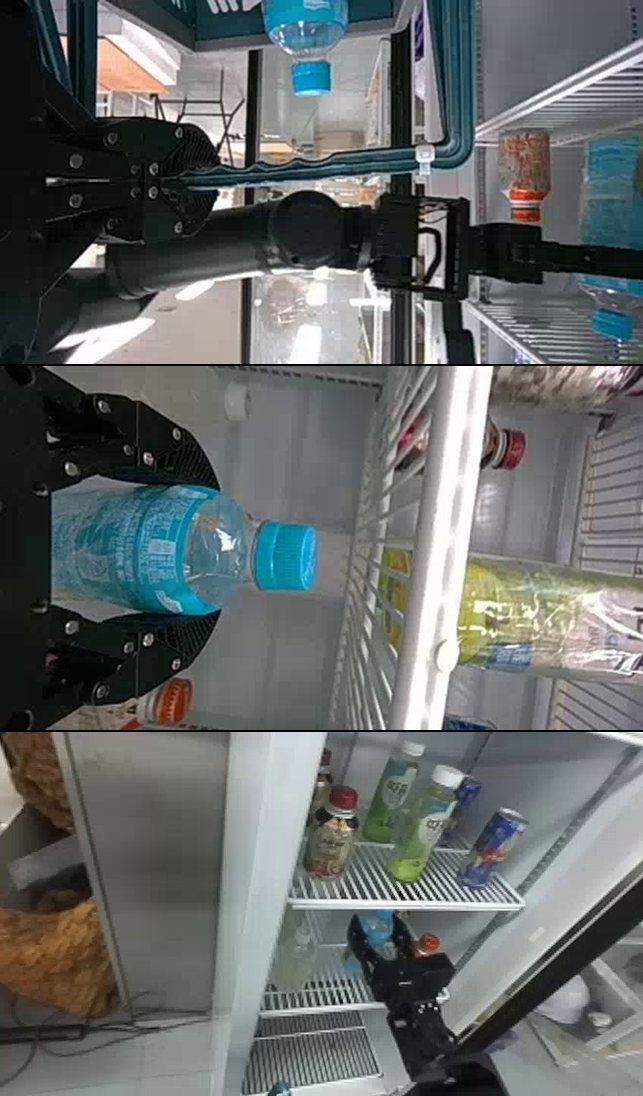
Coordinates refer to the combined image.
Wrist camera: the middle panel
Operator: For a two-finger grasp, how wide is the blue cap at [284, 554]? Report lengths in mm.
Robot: 30 millimeters
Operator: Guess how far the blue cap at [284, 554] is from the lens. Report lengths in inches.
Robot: 5.7 inches
